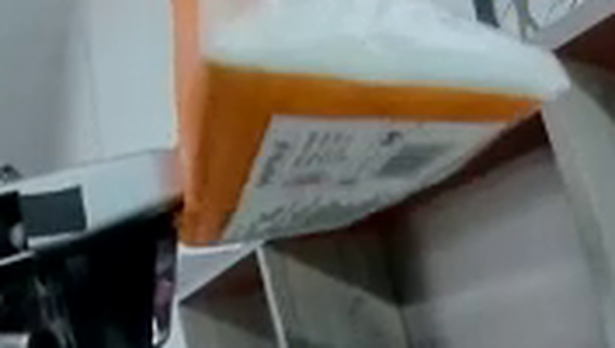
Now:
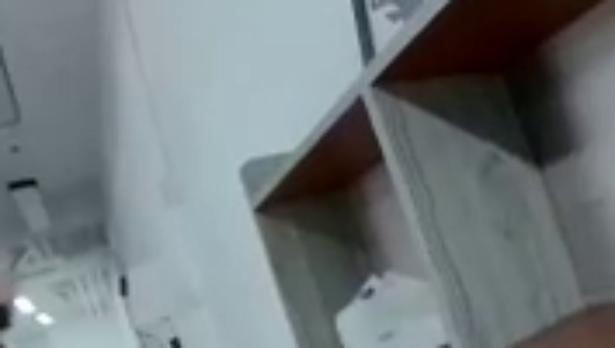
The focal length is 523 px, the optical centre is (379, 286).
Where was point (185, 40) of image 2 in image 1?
[138, 117]
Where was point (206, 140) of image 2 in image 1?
hidden
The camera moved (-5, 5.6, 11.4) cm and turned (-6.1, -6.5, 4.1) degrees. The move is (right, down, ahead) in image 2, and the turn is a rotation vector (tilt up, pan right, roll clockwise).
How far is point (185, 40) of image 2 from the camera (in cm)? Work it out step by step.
Same point in image 1: (138, 117)
Lens distortion: too large to triangulate
Depth by eye ≈ 108.9 cm
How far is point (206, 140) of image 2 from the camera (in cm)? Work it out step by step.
Same point in image 1: hidden, so can't triangulate
Depth by eye ≈ 114.4 cm
